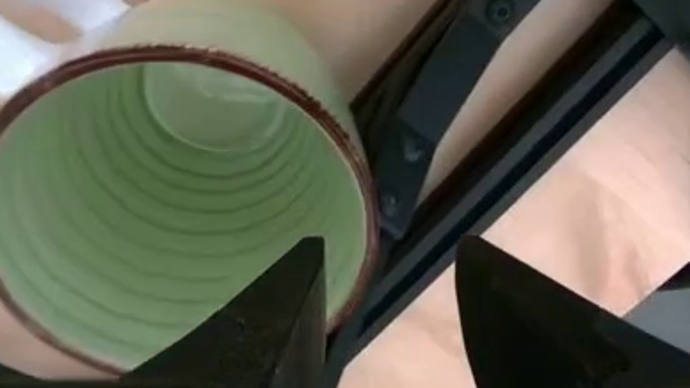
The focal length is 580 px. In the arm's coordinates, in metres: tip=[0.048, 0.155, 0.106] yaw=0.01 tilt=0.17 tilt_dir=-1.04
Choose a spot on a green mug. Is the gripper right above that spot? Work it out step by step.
Green mug: at (166, 155)
Spot straight below the gripper: (343, 55)
Error right in the image ~ -0.064 m
Error up in the image ~ -0.028 m
Image right, in the arm's axes = (cos(yaw), sin(yaw)) = (cos(0.01), sin(0.01)) = (1.000, 0.010)
Image up, in the arm's axes = (-sin(yaw), cos(yaw)) = (-0.010, 1.000)
Move = error right * image right + error up * image up = -0.064 * (1.000, 0.010) + (-0.028) * (-0.010, 1.000) = (-0.064, -0.029) m
Target = tip + move = (0.048, 0.155) + (-0.064, -0.029) = (-0.016, 0.126) m
Length of the move = sqrt((-0.064)**2 + (-0.029)**2) = 0.070 m
Lined up (within 0.02 m)? 0.070 >= 0.02, so no
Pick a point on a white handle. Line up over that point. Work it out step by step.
White handle: at (0, 54)
Spot straight below the gripper: (343, 55)
Error right in the image ~ -0.081 m
Error up in the image ~ 0.030 m
Image right, in the arm's axes = (cos(yaw), sin(yaw)) = (cos(0.01), sin(0.01)) = (1.000, 0.010)
Image up, in the arm's axes = (-sin(yaw), cos(yaw)) = (-0.010, 1.000)
Move = error right * image right + error up * image up = -0.081 * (1.000, 0.010) + 0.030 * (-0.010, 1.000) = (-0.081, 0.029) m
Target = tip + move = (0.048, 0.155) + (-0.081, 0.029) = (-0.033, 0.184) m
Length of the move = sqrt((-0.081)**2 + 0.029**2) = 0.086 m
Lined up to begin with (within 0.02 m)? 0.086 >= 0.02, so no
